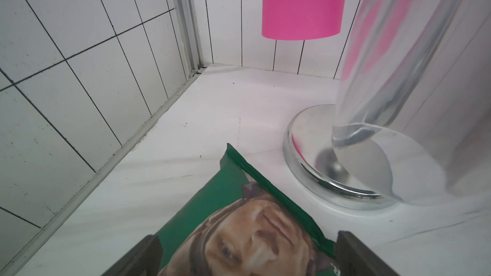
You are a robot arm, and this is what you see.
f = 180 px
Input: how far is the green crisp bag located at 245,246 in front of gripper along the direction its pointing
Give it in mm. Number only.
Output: 10
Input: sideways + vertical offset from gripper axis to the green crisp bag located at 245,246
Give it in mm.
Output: right: 3 / down: 21
